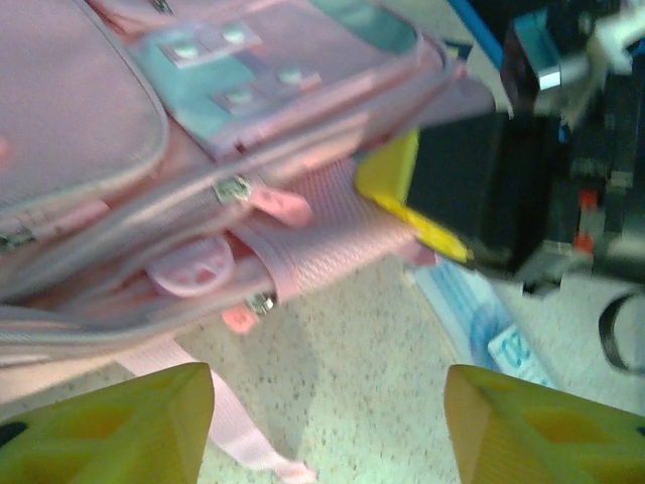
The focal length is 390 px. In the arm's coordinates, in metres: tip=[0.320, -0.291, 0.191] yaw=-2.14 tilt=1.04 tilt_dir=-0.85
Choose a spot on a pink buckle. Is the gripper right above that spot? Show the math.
Pink buckle: pixel (200, 266)
Where the gripper would land: (204, 426)
Offset right in the picture: about -0.028 m
Offset up in the picture: about 0.053 m
Picture right, in the arm's axes = (cos(yaw), sin(yaw)) = (cos(-2.14), sin(-2.14)) = (-0.539, -0.842)
Picture up, in the arm's axes = (-sin(yaw), cos(yaw)) = (0.842, -0.539)
Move = offset right * picture right + offset up * picture up = -0.028 * (-0.539, -0.842) + 0.053 * (0.842, -0.539) = (0.060, -0.005) m
Goal = tip + move = (0.320, -0.291) + (0.060, -0.005) = (0.380, -0.296) m
Distance to move = sqrt(0.060^2 + (-0.005)^2) = 0.060 m
Lined up (within 0.02 m)? 0.060 >= 0.02, so no
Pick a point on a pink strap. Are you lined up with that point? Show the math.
Pink strap: pixel (234, 433)
Where the gripper would land: (204, 426)
Offset right in the picture: about 0.016 m
Offset up in the picture: about -0.003 m
Picture right, in the arm's axes = (cos(yaw), sin(yaw)) = (cos(-2.14), sin(-2.14)) = (-0.539, -0.842)
Picture up, in the arm's axes = (-sin(yaw), cos(yaw)) = (0.842, -0.539)
Move = offset right * picture right + offset up * picture up = 0.016 * (-0.539, -0.842) + (-0.003) * (0.842, -0.539) = (-0.011, -0.012) m
Goal = tip + move = (0.320, -0.291) + (-0.011, -0.012) = (0.309, -0.303) m
Distance to move = sqrt((-0.011)^2 + (-0.012)^2) = 0.016 m
Lined up (within 0.02 m)? 0.016 < 0.02, so yes
